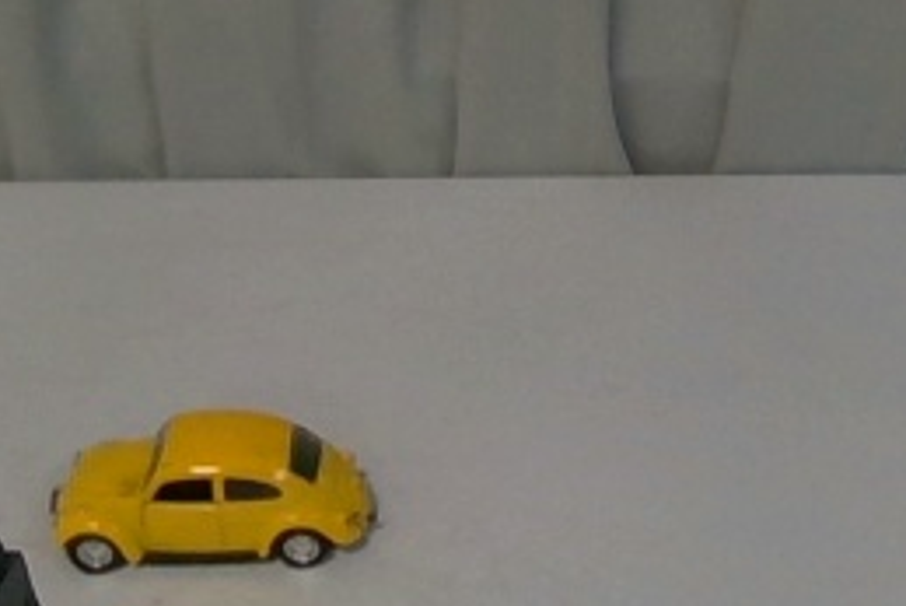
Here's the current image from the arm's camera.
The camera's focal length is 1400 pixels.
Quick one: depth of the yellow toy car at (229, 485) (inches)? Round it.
17in.
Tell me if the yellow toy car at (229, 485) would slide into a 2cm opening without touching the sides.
No.
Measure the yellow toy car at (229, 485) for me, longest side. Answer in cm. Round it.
10cm.
